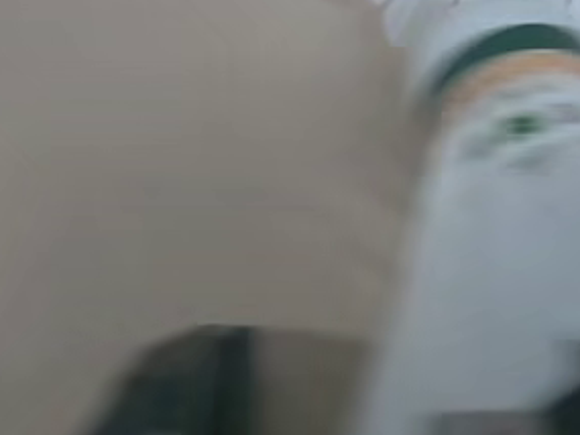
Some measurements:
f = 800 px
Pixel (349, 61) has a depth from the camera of 0.133 m.
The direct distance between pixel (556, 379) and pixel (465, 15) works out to 0.065 m.
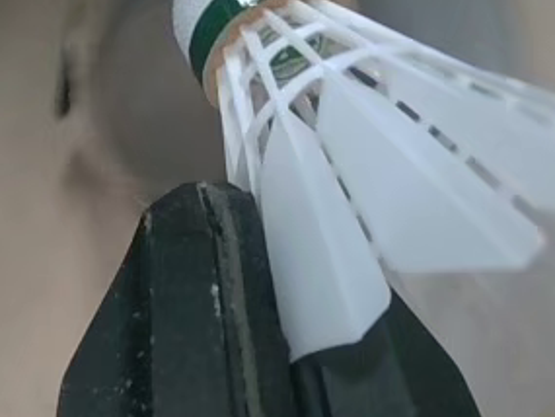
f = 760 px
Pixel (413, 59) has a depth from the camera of 0.097 m.
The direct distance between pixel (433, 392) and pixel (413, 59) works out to 0.047 m.
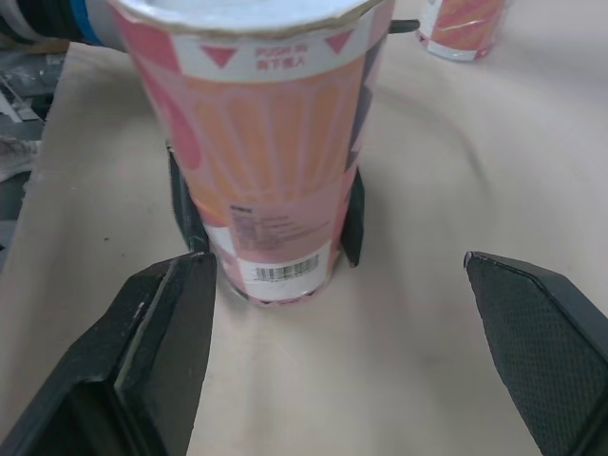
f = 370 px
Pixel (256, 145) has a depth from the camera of 0.091 m.
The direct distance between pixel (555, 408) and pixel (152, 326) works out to 0.073 m.
